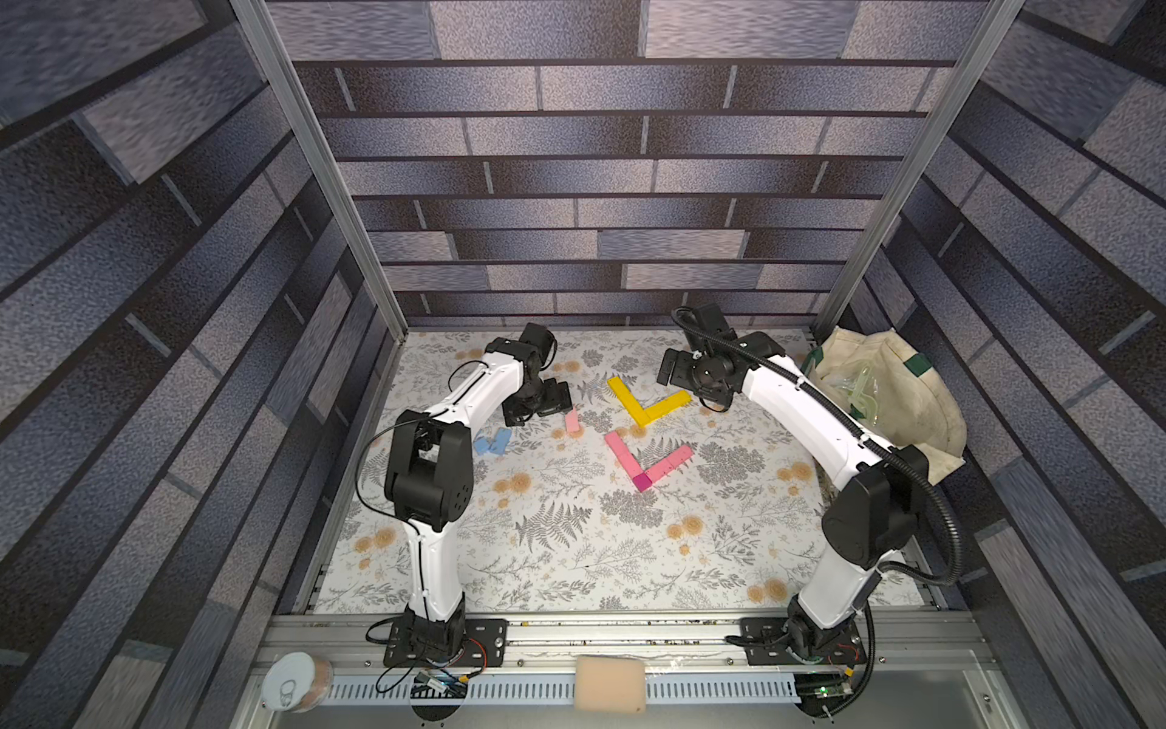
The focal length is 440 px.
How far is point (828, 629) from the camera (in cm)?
63.5
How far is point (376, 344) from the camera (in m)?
1.183
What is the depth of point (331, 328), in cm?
95.1
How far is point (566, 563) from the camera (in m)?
0.845
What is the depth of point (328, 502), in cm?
94.8
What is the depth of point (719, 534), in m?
0.879
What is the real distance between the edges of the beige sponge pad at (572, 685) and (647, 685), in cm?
12.1
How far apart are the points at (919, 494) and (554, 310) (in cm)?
92.7
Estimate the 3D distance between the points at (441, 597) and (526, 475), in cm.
35.5
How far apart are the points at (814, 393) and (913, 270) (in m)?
0.598
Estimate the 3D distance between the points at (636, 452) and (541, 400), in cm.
28.1
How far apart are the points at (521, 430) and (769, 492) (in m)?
0.563
